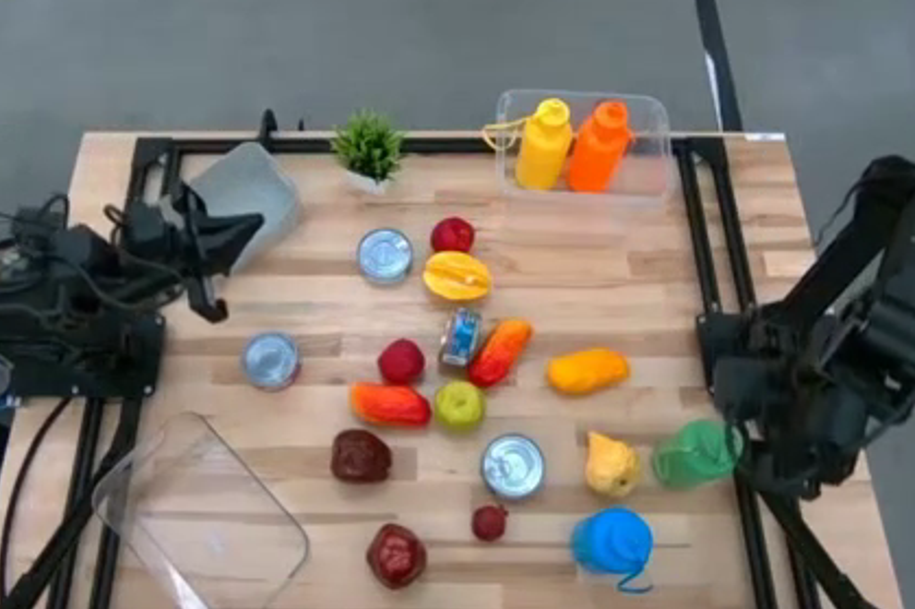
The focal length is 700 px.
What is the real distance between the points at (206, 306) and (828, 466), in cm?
60.2
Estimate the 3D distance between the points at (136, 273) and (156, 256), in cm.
4.7
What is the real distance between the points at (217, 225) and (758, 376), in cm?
59.6
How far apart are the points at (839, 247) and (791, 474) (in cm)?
28.3
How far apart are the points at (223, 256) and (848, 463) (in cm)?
64.5
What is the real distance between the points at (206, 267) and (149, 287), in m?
0.073
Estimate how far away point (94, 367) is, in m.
0.942
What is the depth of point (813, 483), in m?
0.658
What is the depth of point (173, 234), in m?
0.792
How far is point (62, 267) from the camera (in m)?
0.718
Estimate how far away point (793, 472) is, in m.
0.661
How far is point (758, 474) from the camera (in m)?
0.672
